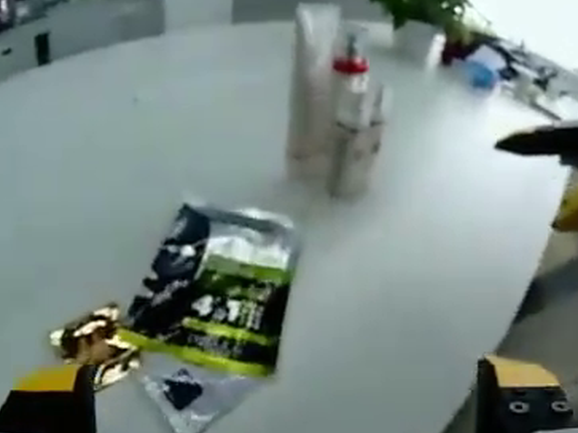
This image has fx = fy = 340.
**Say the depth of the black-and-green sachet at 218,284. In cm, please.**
25.4 cm

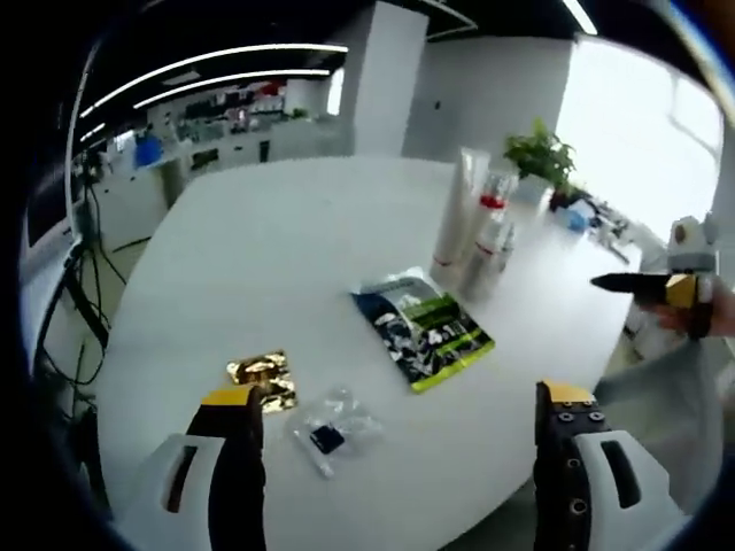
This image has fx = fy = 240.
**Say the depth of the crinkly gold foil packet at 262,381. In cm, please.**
18.8 cm

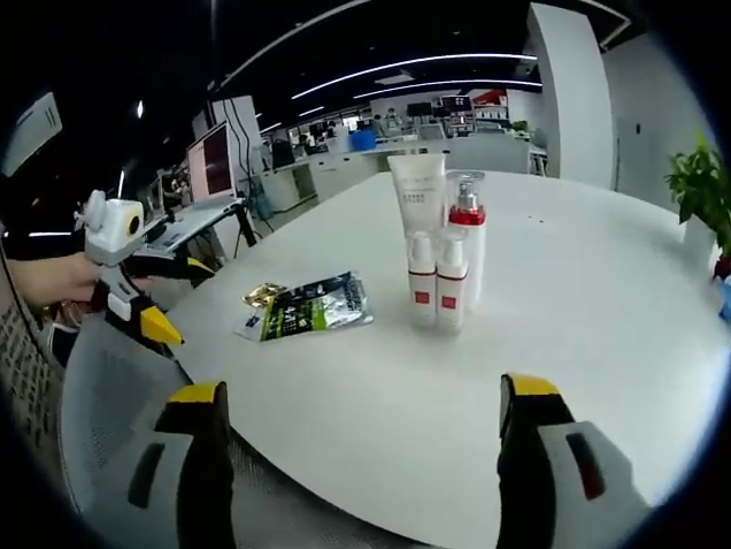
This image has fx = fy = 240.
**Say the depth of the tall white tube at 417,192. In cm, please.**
24.0 cm

